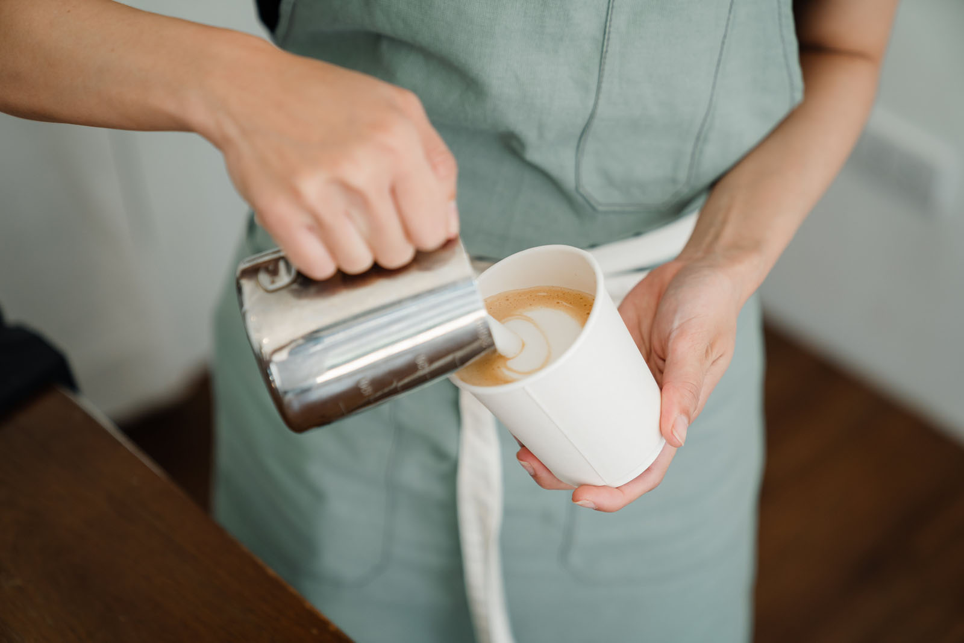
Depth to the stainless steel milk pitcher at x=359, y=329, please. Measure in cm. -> ~56.1 cm
